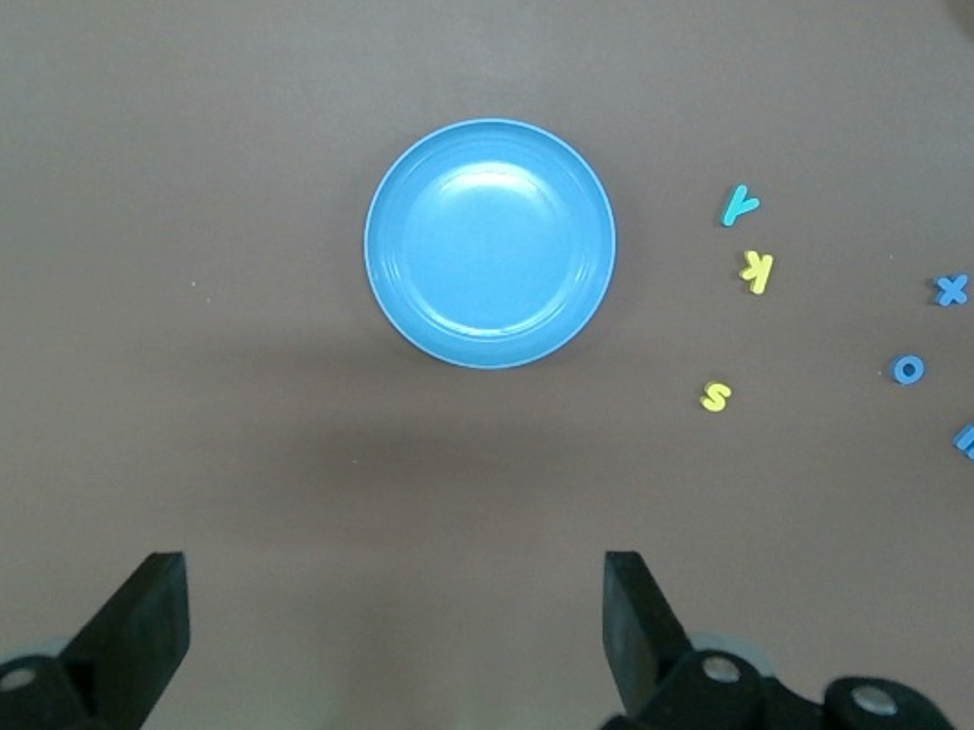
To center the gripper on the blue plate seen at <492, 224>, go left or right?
right
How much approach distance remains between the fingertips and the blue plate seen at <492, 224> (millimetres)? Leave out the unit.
416
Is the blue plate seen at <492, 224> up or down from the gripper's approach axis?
up
